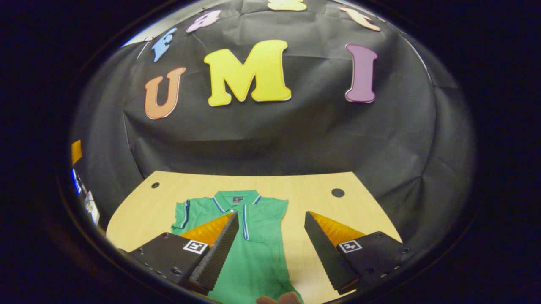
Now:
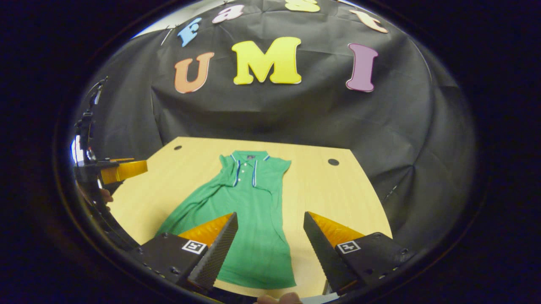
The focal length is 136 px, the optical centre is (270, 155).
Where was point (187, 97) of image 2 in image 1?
[159, 124]
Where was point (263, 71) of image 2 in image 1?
[243, 87]
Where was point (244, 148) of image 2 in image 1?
[230, 187]
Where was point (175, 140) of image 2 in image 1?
[152, 175]
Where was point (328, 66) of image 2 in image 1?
[322, 75]
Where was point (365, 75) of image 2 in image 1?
[366, 83]
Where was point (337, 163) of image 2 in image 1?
[342, 193]
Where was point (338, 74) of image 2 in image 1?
[335, 84]
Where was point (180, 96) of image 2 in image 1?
[152, 123]
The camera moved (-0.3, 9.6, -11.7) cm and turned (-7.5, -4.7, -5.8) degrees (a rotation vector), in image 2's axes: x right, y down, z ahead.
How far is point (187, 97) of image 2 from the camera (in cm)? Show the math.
In image 1: (159, 124)
Lens distortion: too large to triangulate
Estimated depth ≈ 64.5 cm
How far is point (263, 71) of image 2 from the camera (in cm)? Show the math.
In image 1: (243, 87)
Lens distortion: too large to triangulate
Estimated depth ≈ 52.8 cm
